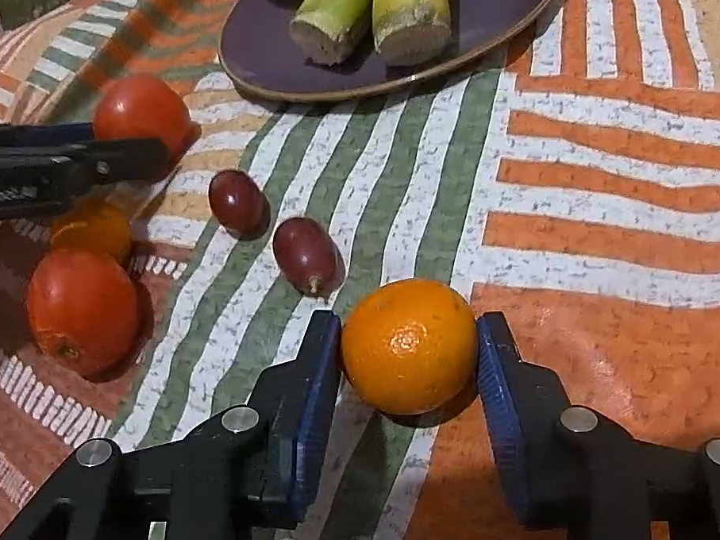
Question: Seen from the camera, does reaching the small dark fruit @ (305,253) from its left put the hand between the red tomato-like fruit @ (80,300) and the small dark fruit @ (305,253)?
Answer: yes

Question: If only the right half of the picture were kept, would the red tomato-like fruit @ (80,300) be cropped out?
Answer: yes

